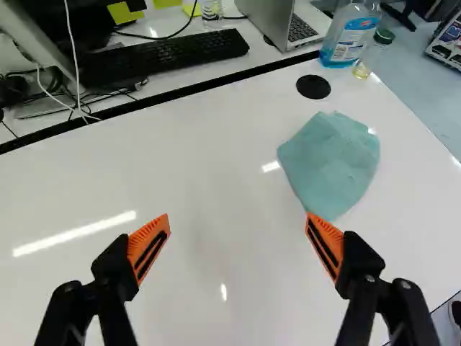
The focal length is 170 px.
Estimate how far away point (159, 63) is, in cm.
43.9
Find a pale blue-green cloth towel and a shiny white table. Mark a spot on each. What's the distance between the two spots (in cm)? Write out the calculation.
Pale blue-green cloth towel: at (331, 162), depth ≈ 30.6 cm
Shiny white table: at (217, 162), depth ≈ 36.5 cm
Offset in the image plane ≈ 21.1 cm
Depth offset = 36.5 − 30.6 = 5.9 cm
Straight-line distance = √(offset in the image plane² + depth offset²) = √(21.1² + 5.9²) = 21.9 cm
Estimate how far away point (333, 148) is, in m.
0.303
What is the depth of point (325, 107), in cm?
42.4
